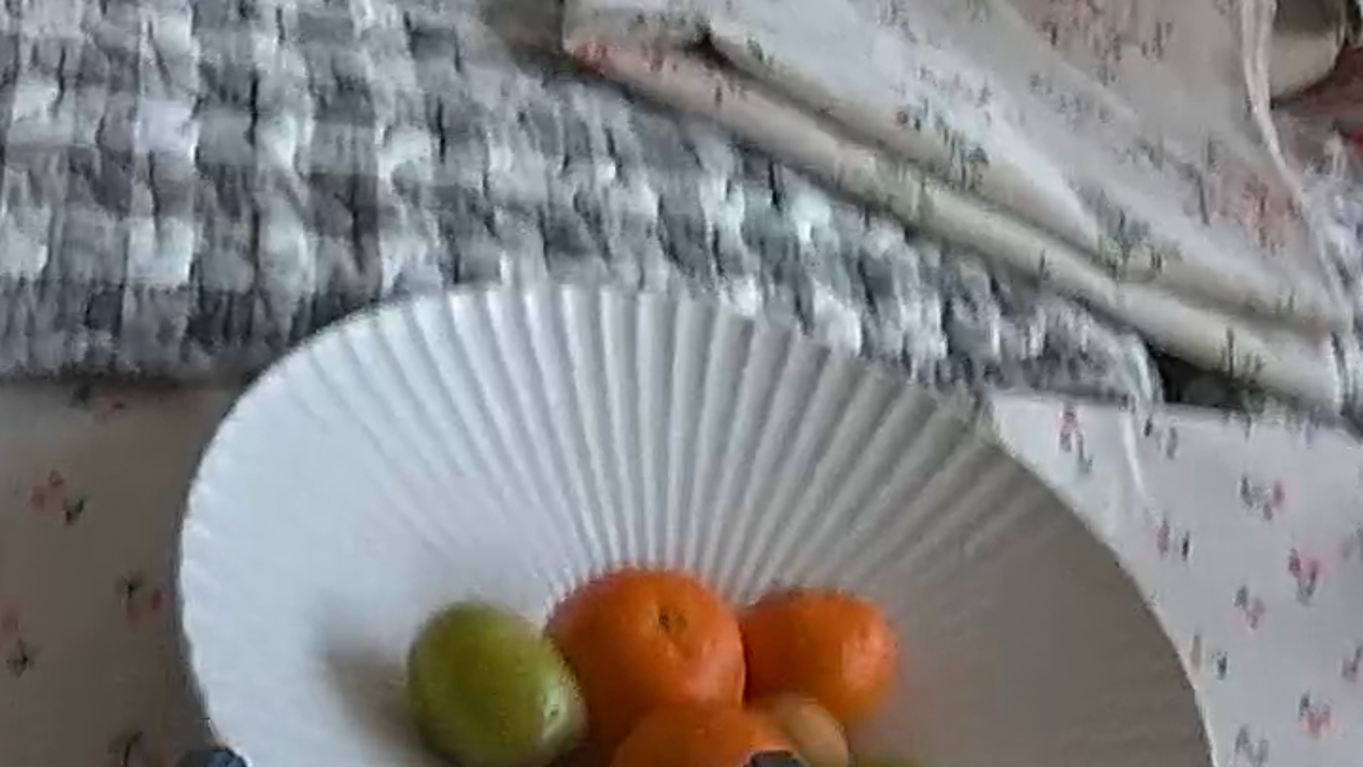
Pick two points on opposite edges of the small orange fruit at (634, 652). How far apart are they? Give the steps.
Actual size ≈ 3.3 cm
Edges: (576, 677), (732, 613)
Apparent size = √((732 − 576)² + (677 − 613)²) = 169 px
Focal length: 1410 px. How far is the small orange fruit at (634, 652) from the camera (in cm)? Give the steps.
Depth = focal length × actual size ÷ apparent size = 1410 × 3.3 ÷ 169 = 27.5 cm
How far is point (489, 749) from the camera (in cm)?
24.3
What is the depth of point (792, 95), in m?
0.403
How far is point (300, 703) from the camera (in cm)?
23.6
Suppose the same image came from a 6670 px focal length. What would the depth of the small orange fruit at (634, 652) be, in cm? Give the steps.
Depth = focal length × actual size ÷ apparent size = 6670 × 3.3 ÷ 169 = 130.2 cm
